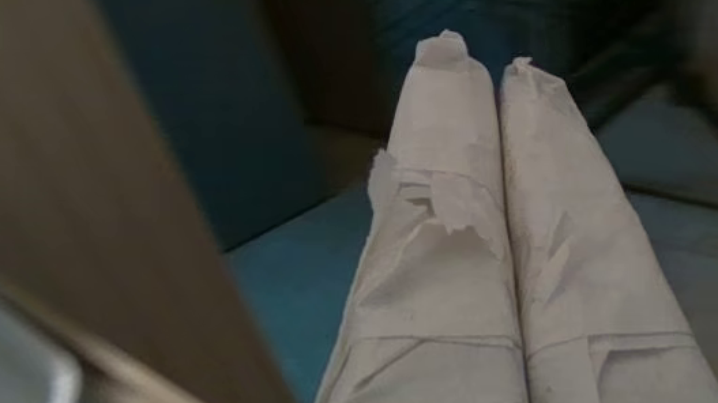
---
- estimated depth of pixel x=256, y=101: 2.29 m
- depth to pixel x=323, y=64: 2.54 m
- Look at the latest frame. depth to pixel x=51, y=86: 1.21 m
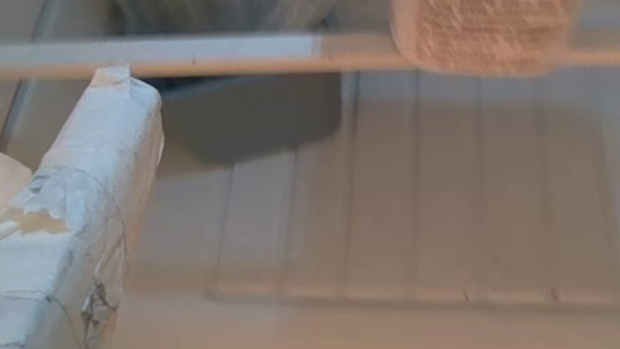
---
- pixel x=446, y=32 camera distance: 0.15 m
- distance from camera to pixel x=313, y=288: 0.30 m
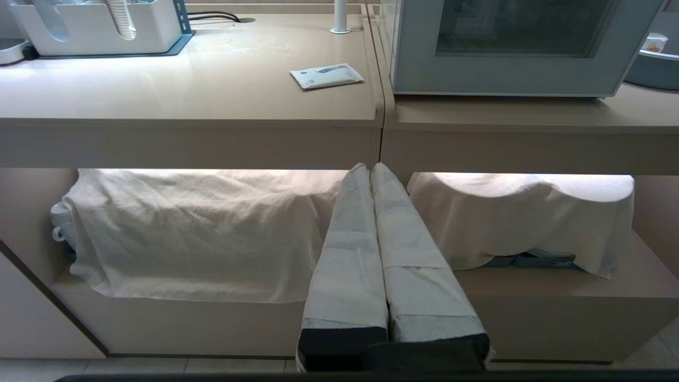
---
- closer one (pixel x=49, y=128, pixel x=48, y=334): Pixel x=49, y=128
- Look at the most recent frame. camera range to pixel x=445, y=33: 0.53 m
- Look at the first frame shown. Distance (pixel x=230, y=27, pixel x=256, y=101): 0.21 m
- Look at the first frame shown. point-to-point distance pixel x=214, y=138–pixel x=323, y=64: 0.46 m
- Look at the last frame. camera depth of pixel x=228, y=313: 0.94 m
